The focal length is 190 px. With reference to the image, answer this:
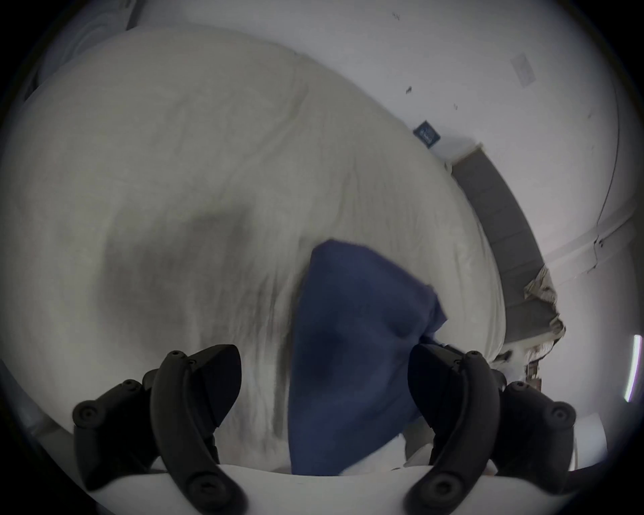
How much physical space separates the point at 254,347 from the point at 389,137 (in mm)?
587

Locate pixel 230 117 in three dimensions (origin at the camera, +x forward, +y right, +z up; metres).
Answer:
(0.170, -0.110, 0.168)

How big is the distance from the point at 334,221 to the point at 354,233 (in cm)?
3.1

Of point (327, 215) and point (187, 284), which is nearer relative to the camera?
point (187, 284)

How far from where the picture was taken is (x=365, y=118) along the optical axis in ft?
1.381

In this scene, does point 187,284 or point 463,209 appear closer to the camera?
point 187,284

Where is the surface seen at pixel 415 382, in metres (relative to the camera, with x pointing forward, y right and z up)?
(0.081, 0.050, -0.067)

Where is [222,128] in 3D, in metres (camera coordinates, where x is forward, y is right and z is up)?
(0.160, -0.110, 0.143)

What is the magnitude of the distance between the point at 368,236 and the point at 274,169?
138mm

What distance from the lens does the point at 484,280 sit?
21.90 inches

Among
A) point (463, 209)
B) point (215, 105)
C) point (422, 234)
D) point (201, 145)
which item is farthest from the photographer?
point (463, 209)

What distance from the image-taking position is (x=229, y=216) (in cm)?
14.1

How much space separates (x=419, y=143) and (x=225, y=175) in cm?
96.9

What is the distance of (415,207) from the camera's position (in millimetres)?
367

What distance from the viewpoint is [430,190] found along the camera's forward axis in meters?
0.482

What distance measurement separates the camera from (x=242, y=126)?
0.176 metres

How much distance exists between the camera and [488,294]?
1.777 ft

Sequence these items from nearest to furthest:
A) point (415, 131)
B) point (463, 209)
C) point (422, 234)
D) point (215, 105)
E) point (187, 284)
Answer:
1. point (187, 284)
2. point (215, 105)
3. point (422, 234)
4. point (463, 209)
5. point (415, 131)

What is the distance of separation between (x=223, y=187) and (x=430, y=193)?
1.739ft

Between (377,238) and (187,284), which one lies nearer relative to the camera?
(187,284)

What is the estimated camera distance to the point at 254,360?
118 mm

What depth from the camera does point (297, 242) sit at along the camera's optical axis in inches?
6.76

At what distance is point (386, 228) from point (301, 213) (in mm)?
144
